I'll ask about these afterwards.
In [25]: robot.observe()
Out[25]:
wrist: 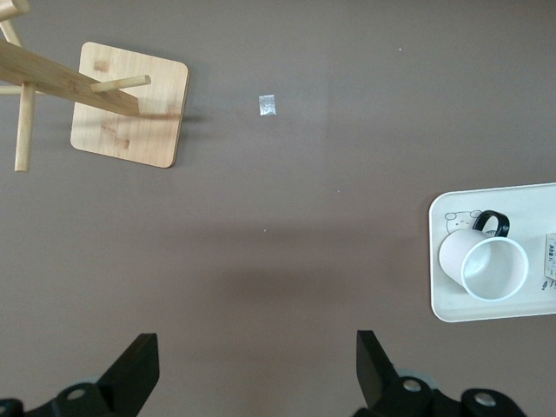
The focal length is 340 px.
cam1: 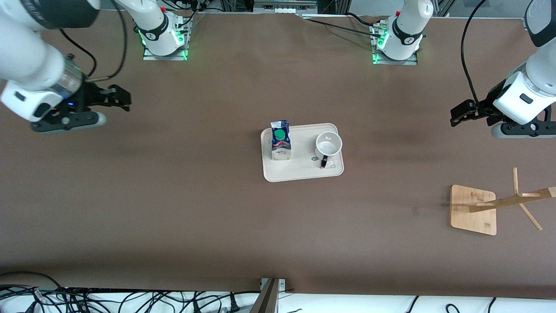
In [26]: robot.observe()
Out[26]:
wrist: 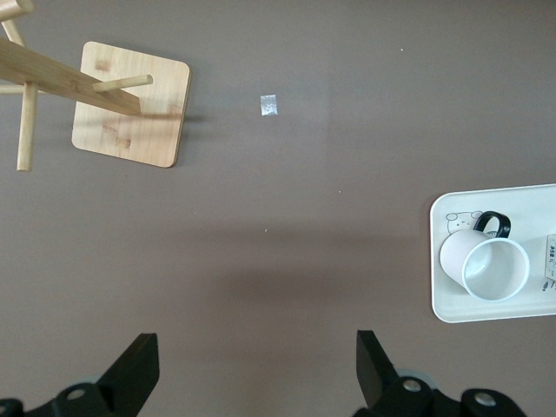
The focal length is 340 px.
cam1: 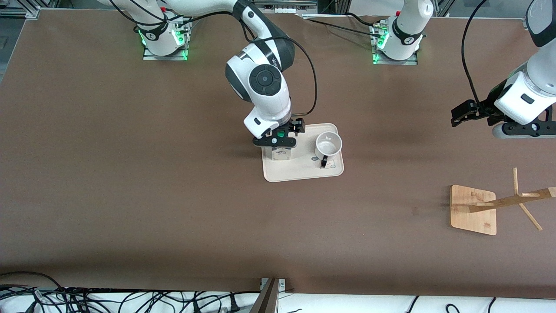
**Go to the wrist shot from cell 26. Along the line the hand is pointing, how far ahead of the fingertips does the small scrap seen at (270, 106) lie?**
14.5 inches

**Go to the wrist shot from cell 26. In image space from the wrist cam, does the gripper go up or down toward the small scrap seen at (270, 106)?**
Up

